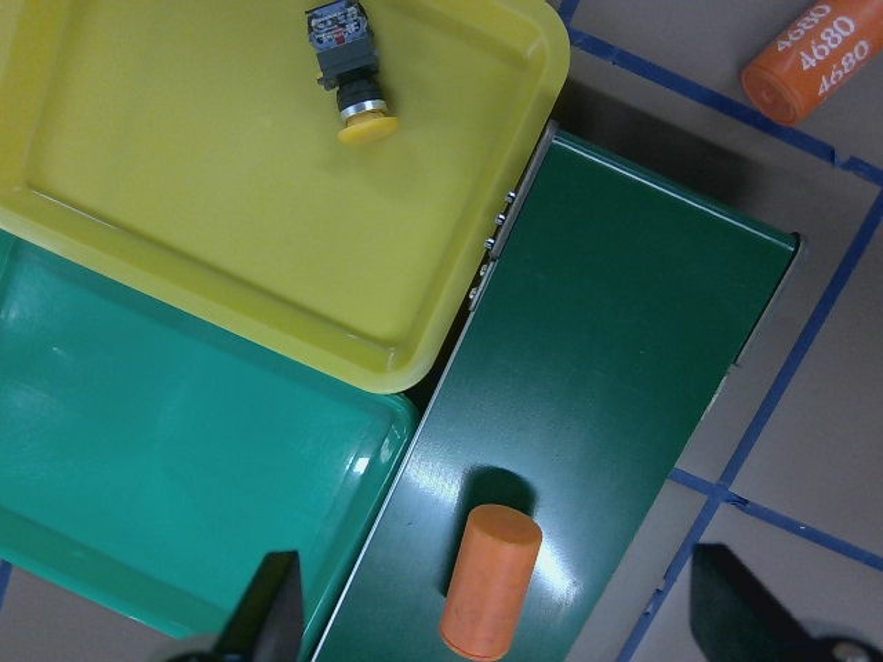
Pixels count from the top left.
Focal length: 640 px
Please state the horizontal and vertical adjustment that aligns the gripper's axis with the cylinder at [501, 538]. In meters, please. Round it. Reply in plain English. In the gripper's own frame, pointing the fingers straight at the cylinder at [501, 538] calls for a shift of 0.02 meters right and 0.09 meters down.
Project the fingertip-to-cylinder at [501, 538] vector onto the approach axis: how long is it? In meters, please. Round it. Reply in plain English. The gripper's remaining advance to be level with the cylinder at [501, 538] is 0.21 meters.
